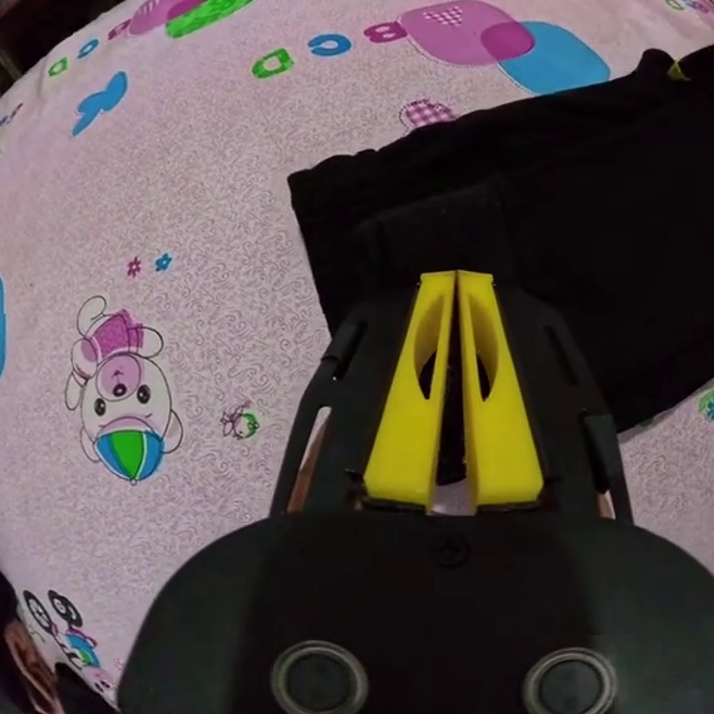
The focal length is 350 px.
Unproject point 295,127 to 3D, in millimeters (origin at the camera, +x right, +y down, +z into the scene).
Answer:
(-68, -208, 286)

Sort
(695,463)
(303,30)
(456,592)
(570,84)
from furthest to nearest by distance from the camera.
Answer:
(303,30) → (570,84) → (695,463) → (456,592)

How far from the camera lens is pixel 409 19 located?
294 millimetres

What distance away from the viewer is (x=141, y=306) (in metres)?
0.28

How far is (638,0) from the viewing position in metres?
0.26

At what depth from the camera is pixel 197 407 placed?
266 millimetres

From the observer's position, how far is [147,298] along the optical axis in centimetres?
28.4

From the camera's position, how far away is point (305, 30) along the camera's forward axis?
0.31m

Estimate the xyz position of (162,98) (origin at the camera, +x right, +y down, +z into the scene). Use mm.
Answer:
(-252, -280, 318)

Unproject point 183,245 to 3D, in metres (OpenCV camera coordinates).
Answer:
(-0.155, -0.088, 0.285)

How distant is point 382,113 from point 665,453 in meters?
0.40

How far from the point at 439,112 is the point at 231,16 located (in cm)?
35.4

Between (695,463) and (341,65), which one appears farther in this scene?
(341,65)

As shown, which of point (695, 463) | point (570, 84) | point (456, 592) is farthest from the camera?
point (570, 84)

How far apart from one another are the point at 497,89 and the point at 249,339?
33.6 centimetres

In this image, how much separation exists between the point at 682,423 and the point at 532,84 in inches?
14.67

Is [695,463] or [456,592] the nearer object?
[456,592]

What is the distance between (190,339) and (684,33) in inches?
34.16

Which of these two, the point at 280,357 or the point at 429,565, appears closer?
the point at 429,565

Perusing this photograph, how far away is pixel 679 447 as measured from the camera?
20.9 cm

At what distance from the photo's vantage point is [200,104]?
30.7cm

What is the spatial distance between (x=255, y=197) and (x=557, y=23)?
1.503ft

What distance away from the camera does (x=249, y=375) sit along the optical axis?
0.26 metres
